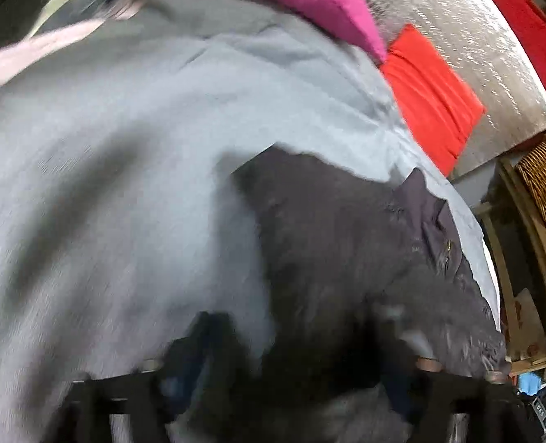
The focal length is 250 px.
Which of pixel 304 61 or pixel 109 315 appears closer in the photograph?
pixel 109 315

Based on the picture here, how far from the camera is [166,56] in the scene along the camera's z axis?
211 mm

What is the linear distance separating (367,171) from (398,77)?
18.99 inches

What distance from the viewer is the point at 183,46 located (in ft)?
0.750

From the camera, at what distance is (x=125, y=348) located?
9.2 cm

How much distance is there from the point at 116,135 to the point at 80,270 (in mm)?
93

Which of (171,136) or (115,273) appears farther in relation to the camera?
(171,136)

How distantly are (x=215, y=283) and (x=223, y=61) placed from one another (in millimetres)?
252

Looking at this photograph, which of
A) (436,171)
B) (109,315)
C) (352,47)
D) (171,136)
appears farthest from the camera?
(436,171)

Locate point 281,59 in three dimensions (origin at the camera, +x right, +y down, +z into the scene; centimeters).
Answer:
(0.8, -23.3, 30.7)

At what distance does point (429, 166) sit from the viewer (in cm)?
50.8

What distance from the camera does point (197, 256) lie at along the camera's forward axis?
0.443ft

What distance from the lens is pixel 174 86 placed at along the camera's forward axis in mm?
192

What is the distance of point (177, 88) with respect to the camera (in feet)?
0.634

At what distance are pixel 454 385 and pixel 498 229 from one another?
1235mm

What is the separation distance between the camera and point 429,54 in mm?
539

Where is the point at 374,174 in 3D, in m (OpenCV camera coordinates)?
(0.128, -0.063, 0.302)

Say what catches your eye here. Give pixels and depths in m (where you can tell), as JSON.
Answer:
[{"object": "light grey bed cover", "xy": [115, 165], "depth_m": 0.131}, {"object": "dark grey jacket", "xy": [341, 247]}, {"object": "red cushion", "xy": [432, 95], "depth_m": 0.568}]
